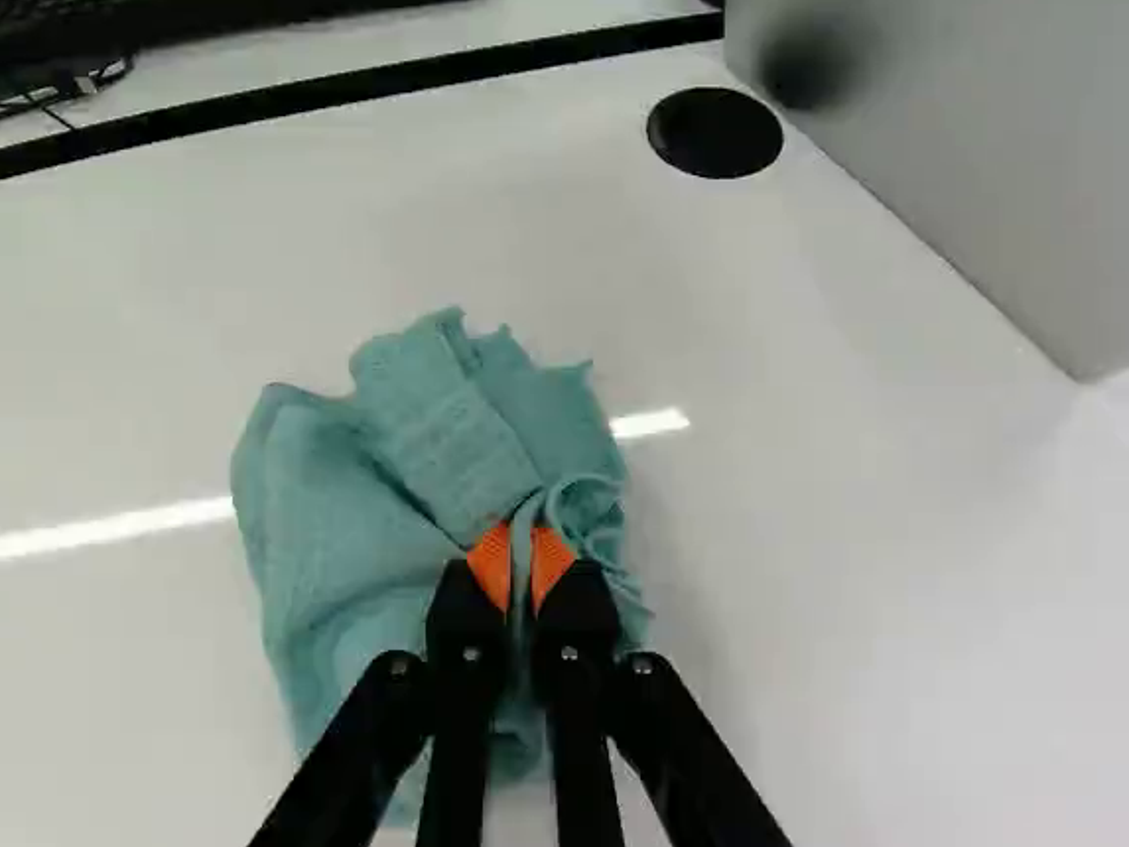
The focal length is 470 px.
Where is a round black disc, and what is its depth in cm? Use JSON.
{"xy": [714, 132], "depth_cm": 31.2}
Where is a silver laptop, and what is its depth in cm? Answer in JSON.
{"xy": [972, 152], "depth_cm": 22.0}
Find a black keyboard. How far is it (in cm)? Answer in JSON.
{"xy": [166, 16], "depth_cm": 33.7}
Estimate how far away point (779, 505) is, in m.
0.222
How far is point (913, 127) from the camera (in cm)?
24.2
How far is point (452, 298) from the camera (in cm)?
27.2
